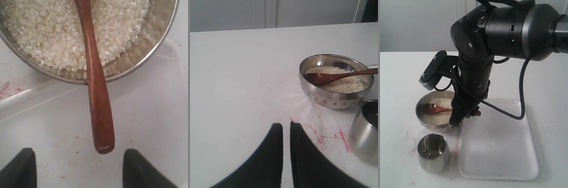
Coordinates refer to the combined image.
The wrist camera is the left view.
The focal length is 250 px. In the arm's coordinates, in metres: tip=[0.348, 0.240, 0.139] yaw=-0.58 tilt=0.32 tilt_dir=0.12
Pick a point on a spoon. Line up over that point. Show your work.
Spoon: at (97, 102)
Going straight down, the gripper lands at: (45, 123)
Offset right in the picture: about 0.027 m
Offset up in the picture: about 0.030 m
Picture right, in the arm's axes = (cos(yaw), sin(yaw)) = (cos(-0.58), sin(-0.58)) = (0.836, -0.548)
Picture up, in the arm's axes = (-sin(yaw), cos(yaw)) = (0.548, 0.836)
Move = offset right * picture right + offset up * picture up = 0.027 * (0.836, -0.548) + 0.030 * (0.548, 0.836) = (0.039, 0.010) m
New position = tip + move = (0.348, 0.240) + (0.039, 0.010) = (0.387, 0.250) m
Length of the move = sqrt(0.039^2 + 0.010^2) = 0.040 m
Already lined up (within 0.02 m)? 0.040 >= 0.02, so no
